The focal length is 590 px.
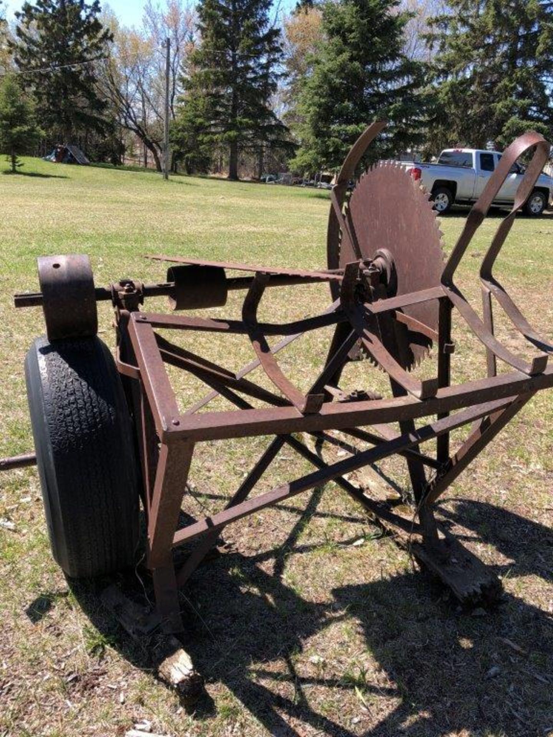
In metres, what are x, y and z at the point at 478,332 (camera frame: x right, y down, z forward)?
(0.73, -0.13, 2.13)

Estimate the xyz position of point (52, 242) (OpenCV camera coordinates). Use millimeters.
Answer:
(-3741, -2112, 9812)

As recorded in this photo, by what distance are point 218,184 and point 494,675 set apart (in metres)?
30.3

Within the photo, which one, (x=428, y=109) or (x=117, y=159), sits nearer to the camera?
(x=428, y=109)

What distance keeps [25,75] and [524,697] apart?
45.4 meters

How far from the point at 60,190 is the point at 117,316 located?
19.5 metres

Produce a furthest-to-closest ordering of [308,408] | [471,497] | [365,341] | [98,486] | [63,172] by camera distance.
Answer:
[63,172]
[471,497]
[365,341]
[98,486]
[308,408]

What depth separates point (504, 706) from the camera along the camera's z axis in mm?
2094

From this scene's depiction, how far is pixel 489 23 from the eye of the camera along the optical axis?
2512 cm

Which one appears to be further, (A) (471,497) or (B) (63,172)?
(B) (63,172)

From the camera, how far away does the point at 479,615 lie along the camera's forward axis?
2.47 m

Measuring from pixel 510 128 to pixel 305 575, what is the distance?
81.5 ft

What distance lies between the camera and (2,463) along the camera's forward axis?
2.67 meters

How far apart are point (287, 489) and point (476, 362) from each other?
3829 millimetres

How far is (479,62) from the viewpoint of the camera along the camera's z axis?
85.9 ft

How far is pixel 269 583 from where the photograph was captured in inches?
102

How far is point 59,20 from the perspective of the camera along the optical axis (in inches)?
1535

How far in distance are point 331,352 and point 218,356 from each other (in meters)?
2.27

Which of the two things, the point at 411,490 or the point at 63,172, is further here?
the point at 63,172

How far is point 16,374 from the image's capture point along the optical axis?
180 inches

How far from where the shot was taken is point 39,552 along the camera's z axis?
2672mm

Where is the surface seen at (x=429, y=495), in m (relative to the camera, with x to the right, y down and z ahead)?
(0.69, 0.57, 2.66)

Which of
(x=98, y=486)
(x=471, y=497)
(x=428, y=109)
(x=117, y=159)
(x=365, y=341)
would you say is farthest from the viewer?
(x=117, y=159)
